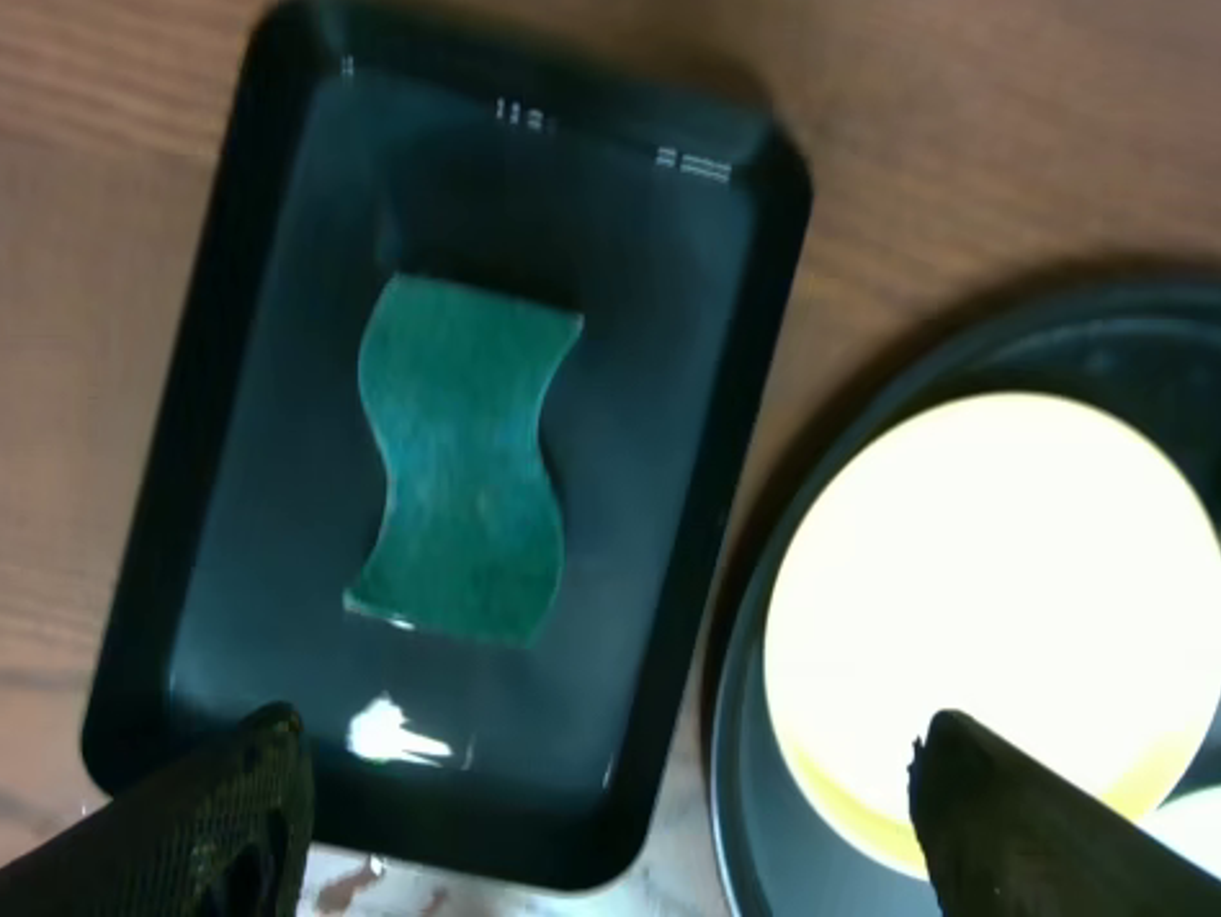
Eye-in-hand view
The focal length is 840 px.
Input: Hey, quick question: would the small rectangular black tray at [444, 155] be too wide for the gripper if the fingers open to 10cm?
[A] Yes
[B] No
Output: A
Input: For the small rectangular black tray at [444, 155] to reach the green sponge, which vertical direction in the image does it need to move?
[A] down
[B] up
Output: A
